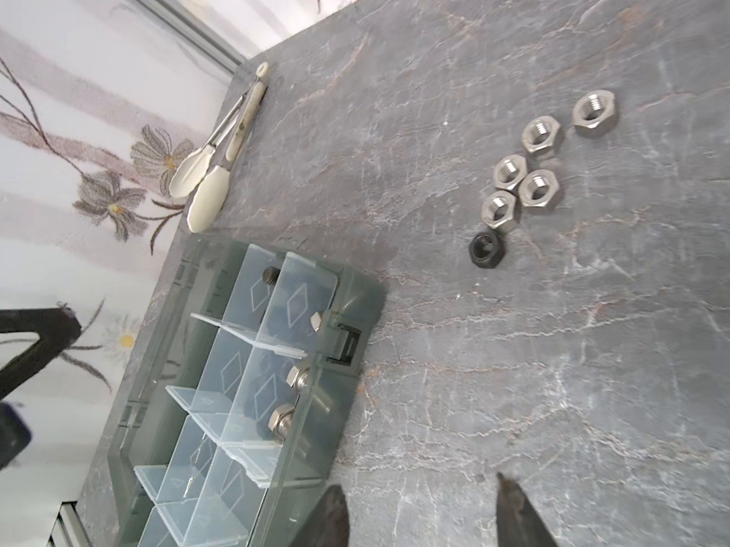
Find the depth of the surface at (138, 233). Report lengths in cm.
69.4 cm
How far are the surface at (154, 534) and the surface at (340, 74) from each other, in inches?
18.4 in
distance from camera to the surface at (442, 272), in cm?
27.9 cm
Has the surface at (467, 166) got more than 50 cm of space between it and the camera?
no
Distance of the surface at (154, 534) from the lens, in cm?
34.5 cm
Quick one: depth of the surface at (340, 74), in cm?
47.2 cm
